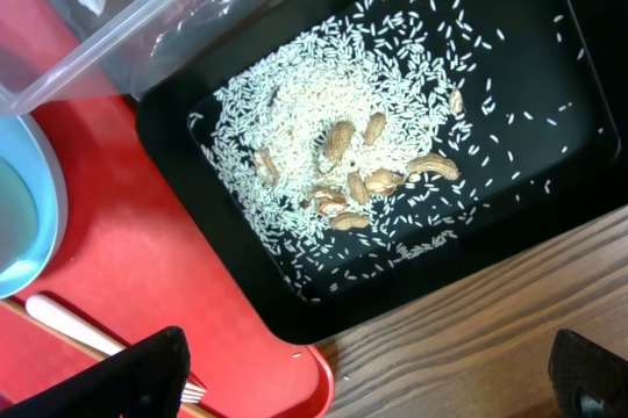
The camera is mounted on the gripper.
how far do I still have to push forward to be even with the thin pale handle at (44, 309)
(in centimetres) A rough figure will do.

Measured along the approach axis, the fingertips are short of the thin pale handle at (44, 309) by 16 cm.

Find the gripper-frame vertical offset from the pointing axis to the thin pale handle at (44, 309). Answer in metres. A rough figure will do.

The up/down offset of the thin pale handle at (44, 309) from the tool axis, in the end effector's frame, is 0.13 m down.

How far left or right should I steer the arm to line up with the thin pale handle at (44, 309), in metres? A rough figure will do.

Laterally, the thin pale handle at (44, 309) lies away from the gripper tips by 0.26 m left.

